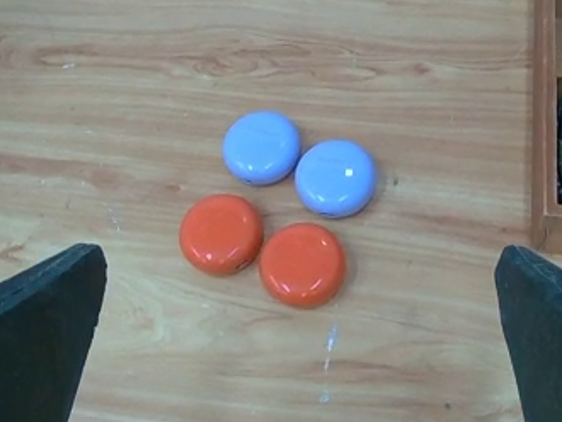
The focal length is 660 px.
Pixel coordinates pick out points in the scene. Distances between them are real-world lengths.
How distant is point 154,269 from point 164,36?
7.33 inches

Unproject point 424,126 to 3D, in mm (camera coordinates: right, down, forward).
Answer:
(93, -54, 420)

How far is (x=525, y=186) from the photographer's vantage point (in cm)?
38.9

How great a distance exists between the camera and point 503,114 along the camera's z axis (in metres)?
0.41

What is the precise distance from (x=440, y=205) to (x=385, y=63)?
0.11 meters

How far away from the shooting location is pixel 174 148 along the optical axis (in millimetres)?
448

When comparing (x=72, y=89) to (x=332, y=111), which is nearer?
(x=332, y=111)

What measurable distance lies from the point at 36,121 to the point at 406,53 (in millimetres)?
266

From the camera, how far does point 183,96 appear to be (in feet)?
1.53

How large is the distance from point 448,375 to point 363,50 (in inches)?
8.97

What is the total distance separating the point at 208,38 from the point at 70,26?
11.5cm

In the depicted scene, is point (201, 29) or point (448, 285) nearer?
point (448, 285)

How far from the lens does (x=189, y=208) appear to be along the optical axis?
425 mm

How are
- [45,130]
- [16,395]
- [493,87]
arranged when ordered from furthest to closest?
[45,130], [493,87], [16,395]

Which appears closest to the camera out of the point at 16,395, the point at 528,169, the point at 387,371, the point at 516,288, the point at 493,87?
the point at 16,395

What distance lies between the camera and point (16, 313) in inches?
4.47

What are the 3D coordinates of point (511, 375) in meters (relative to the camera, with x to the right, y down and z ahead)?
(0.121, 0.086, 0.344)

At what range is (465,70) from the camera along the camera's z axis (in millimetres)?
433

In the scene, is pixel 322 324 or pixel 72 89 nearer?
pixel 322 324

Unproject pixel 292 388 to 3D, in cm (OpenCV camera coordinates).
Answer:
(0.7, 9.6, 36.4)

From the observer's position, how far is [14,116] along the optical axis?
1.594ft

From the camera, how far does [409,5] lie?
1.528 feet

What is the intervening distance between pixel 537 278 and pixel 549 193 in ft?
0.74
